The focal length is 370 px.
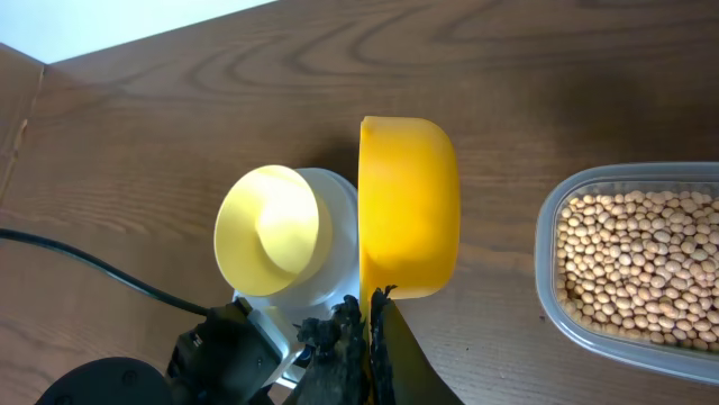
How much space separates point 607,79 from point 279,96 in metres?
0.36

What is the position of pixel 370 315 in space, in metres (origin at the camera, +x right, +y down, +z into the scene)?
(0.004, 0.031, 0.099)

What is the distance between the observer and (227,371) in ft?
0.82

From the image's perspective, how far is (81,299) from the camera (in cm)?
56.4

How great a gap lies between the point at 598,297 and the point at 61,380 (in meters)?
0.30

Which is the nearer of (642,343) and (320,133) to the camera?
(642,343)

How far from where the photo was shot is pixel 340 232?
34.5cm

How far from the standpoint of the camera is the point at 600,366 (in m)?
0.27

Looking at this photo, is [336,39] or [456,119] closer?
[456,119]

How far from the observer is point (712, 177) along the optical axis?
0.709ft

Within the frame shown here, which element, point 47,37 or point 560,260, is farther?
point 47,37

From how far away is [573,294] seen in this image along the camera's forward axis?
0.24 metres

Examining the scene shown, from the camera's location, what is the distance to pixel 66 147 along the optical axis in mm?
696

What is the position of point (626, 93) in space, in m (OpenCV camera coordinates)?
(0.226, -0.089, 0.301)

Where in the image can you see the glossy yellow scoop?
[409,208]

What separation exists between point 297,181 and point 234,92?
25.5 centimetres

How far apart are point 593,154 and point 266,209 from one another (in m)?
0.30

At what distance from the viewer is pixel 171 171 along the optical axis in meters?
0.54
